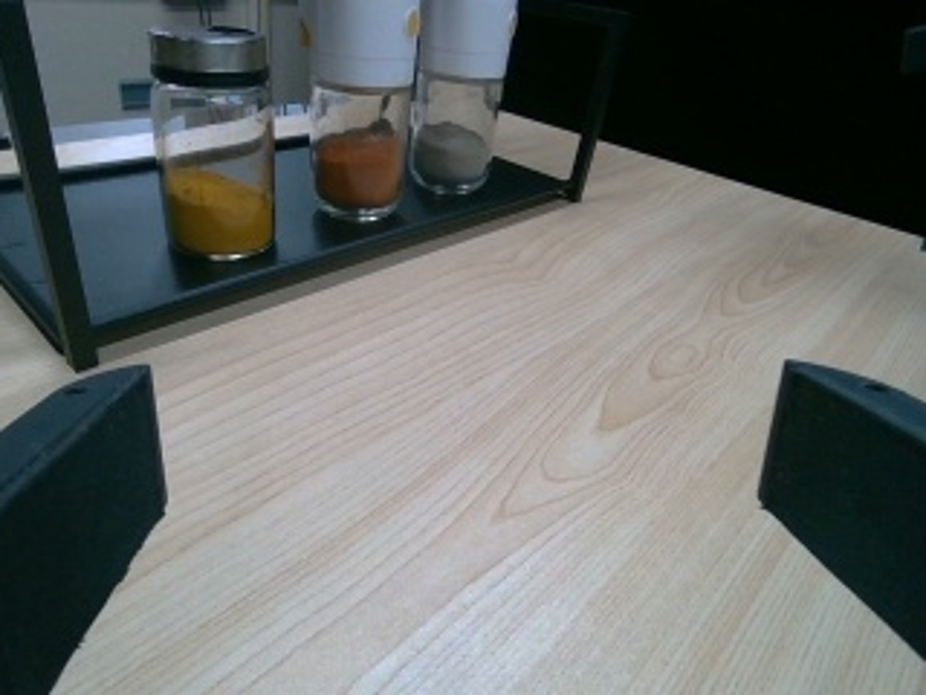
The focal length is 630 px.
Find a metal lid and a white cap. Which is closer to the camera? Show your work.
Metal lid: at (212, 56), depth ~ 30.1 cm
White cap: at (360, 33), depth ~ 36.1 cm
Depths: 30.1 < 36.1
Answer: metal lid
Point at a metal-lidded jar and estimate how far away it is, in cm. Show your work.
Location: (212, 123)
Opposite edges: (159, 146), (274, 140)
Apparent size = sqrt((274 - 159)**2 + (146 - 140)**2) = 115 px
Physical size ~ 6.1 cm
Depth = focal length * physical size / apparent size = 630 * 6.1 / 115 = 33.4 cm
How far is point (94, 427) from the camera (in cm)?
7.5
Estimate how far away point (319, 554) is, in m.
0.21
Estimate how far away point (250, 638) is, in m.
0.18
